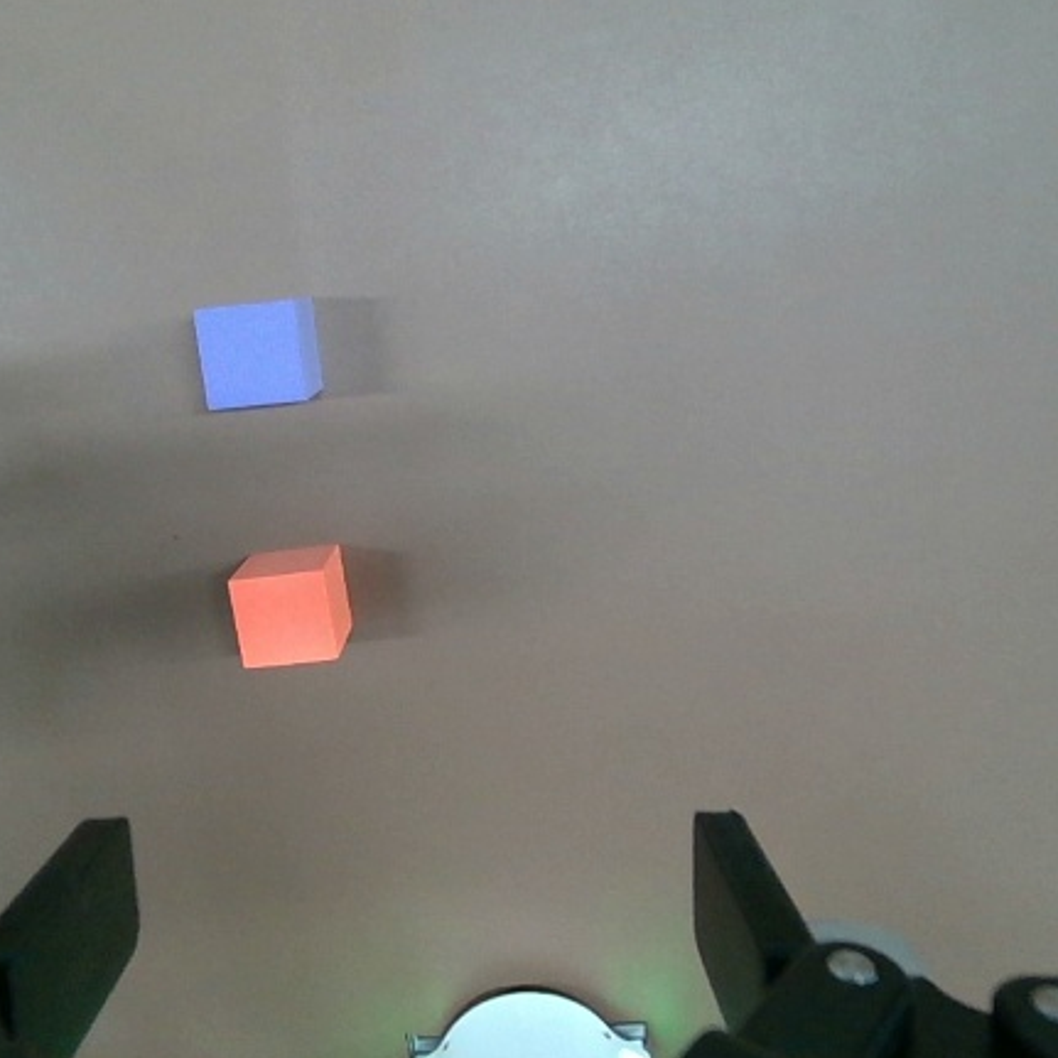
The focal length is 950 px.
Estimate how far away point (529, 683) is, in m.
0.67
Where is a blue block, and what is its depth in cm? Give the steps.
Position in the image: (256, 347)
Edge pixels: (201, 360), (318, 348)
Span in the image = √((318 − 201)² + (360 − 348)²) = 118 px
Actual span ≈ 6.9 cm
Distance = focal length × actual span / span in the image = 950 × 6.9 / 118 = 55.6 cm
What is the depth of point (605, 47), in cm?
56.8
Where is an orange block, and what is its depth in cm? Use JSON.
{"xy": [288, 592], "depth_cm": 59.2}
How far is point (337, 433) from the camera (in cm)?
62.8
